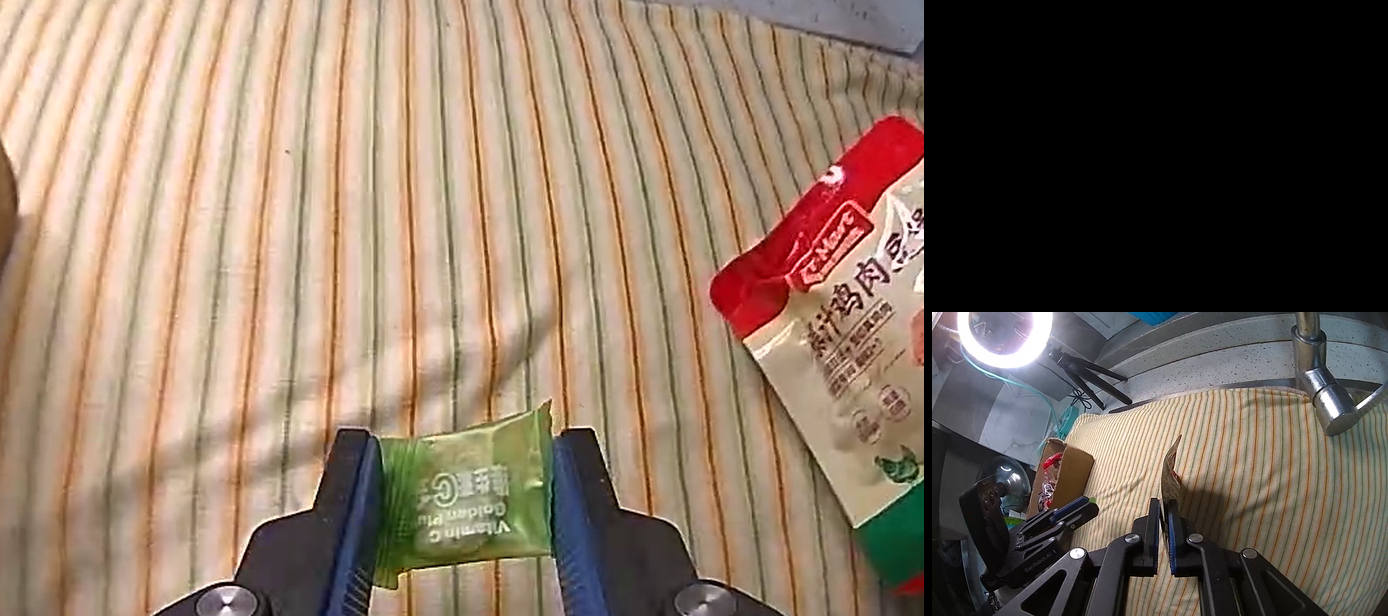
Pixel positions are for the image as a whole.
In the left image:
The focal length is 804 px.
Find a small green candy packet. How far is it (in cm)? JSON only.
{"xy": [466, 522], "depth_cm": 12.2}
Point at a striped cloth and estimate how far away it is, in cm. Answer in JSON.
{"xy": [286, 212], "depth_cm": 19.2}
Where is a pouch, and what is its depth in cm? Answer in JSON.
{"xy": [884, 342], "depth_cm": 16.5}
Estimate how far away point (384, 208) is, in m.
0.200
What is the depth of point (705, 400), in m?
0.191
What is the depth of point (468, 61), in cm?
23.3
